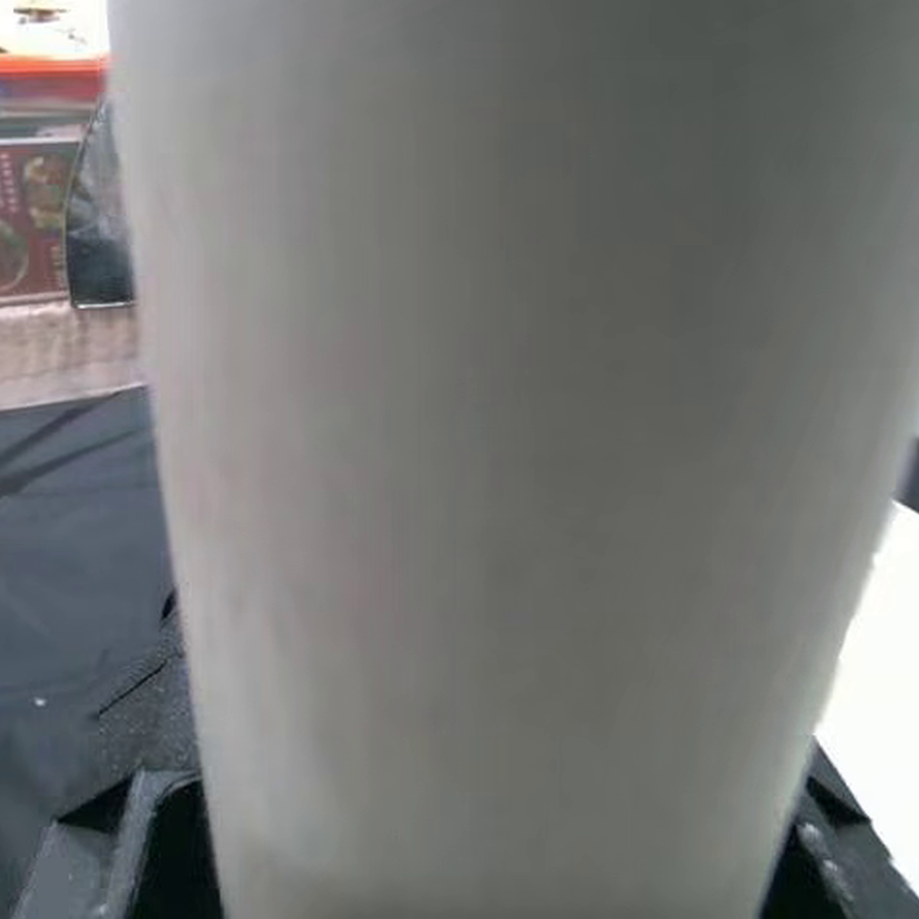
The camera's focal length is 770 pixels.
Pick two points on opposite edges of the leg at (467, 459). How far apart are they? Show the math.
True size ≈ 5.2 cm
Edge pixels: (159, 459), (906, 459)
Size in the image = 906 − 159 = 747 px
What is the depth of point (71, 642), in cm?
34.9
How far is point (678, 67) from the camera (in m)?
0.039
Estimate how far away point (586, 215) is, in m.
0.041
